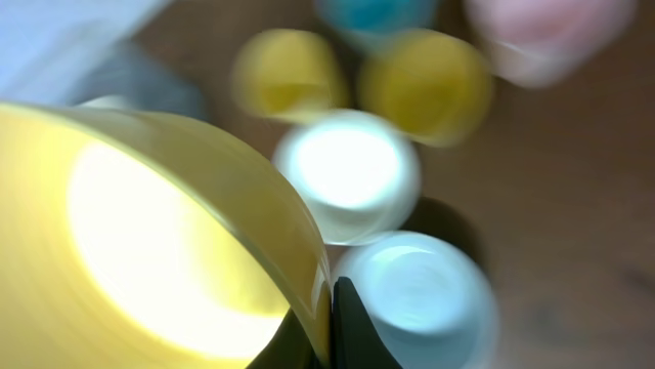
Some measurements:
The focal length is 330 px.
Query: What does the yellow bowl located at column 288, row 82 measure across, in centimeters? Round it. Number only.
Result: 9
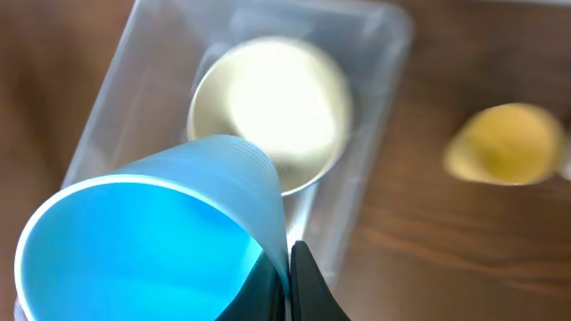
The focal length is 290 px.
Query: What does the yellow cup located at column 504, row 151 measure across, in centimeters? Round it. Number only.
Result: 7
